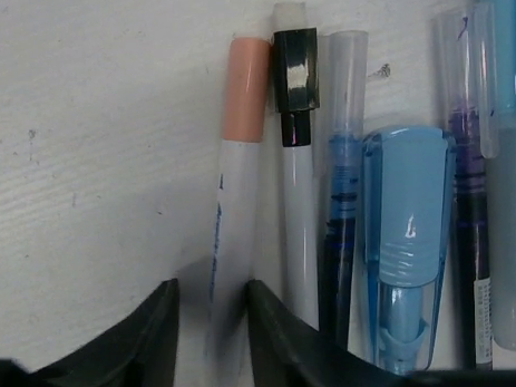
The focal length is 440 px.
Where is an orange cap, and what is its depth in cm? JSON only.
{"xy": [242, 87], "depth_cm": 13.0}
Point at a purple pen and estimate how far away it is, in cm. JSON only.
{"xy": [469, 166], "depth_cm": 13.3}
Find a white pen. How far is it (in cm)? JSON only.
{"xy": [226, 233], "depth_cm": 13.6}
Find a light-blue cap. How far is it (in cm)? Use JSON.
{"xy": [405, 221], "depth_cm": 13.3}
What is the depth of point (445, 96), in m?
0.136
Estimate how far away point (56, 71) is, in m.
0.138
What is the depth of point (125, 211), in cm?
14.6
